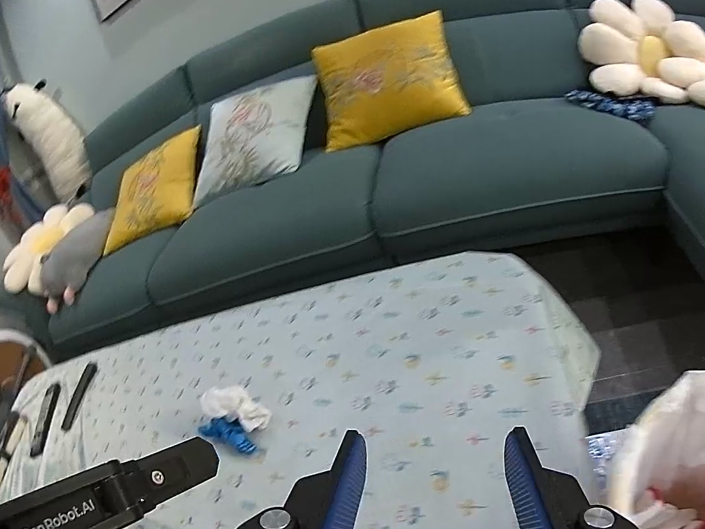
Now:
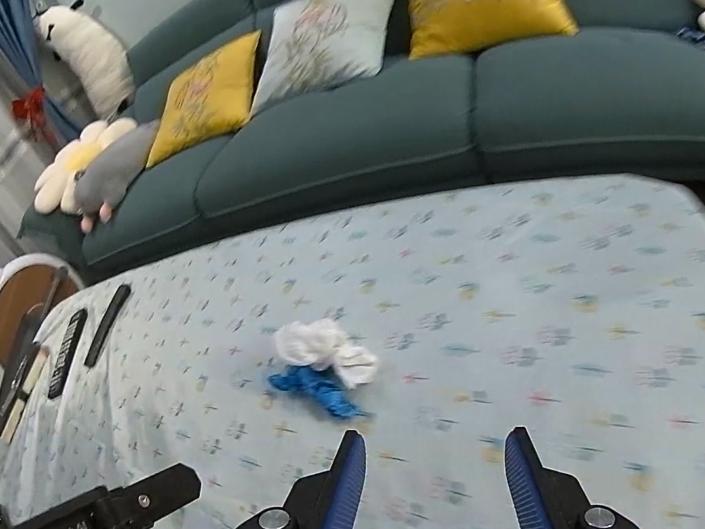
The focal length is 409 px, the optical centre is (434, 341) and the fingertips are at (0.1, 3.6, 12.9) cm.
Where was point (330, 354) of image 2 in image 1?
[235, 409]
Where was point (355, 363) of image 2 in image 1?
[255, 415]
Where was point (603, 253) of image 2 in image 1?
[435, 320]
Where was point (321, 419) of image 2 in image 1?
[233, 456]
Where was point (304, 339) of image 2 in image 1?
[218, 398]
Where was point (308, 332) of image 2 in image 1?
[221, 394]
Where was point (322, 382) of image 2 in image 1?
[232, 429]
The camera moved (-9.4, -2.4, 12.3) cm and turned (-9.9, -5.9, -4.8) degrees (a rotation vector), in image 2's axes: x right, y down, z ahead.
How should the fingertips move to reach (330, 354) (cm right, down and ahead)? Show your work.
In image 1: (235, 409)
Lens distortion: too large to triangulate
Depth by eye ≈ 29.9 cm
Right of the camera ≈ -7.8 cm
Down from the camera ≈ 0.9 cm
Offset = (right, down, depth) - fingertips = (-7.8, 0.9, 29.9) - (0.1, 3.6, 12.9) = (-7.9, -2.7, 17.0) cm
If I closed now, would that point be between the fingertips? no
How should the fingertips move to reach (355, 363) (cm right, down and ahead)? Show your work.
In image 1: (255, 415)
Lens distortion: too large to triangulate
Depth by eye ≈ 30.8 cm
Right of the camera = (x - centre x) · depth / focal length = (355 - 434) · 30.8 / 409 = -5.9 cm
Down from the camera = (y - centre y) · depth / focal length = (363 - 341) · 30.8 / 409 = 1.7 cm
Offset = (right, down, depth) - fingertips = (-5.9, 1.7, 30.8) - (0.1, 3.6, 12.9) = (-6.0, -1.9, 17.9) cm
If I closed now, would that point be between the fingertips? no
